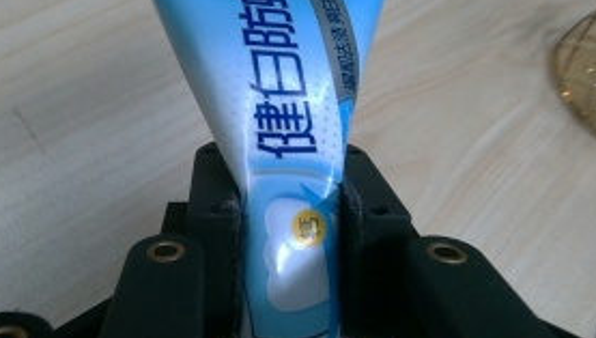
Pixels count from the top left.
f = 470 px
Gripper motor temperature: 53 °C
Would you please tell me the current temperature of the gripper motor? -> The gripper motor temperature is 53 °C.
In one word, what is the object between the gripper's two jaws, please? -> Tube
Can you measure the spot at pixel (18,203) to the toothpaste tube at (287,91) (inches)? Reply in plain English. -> approx 3.8 in
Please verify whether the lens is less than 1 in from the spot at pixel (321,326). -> No
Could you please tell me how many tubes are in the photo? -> There is one tube in the photo.
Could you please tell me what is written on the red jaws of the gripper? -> The gripper's jaws are actually black, not red, and no writing can be seen on them.
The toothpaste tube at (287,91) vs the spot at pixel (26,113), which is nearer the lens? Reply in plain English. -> The nearer one is the toothpaste tube at (287,91).
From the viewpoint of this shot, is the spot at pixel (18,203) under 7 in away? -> Yes
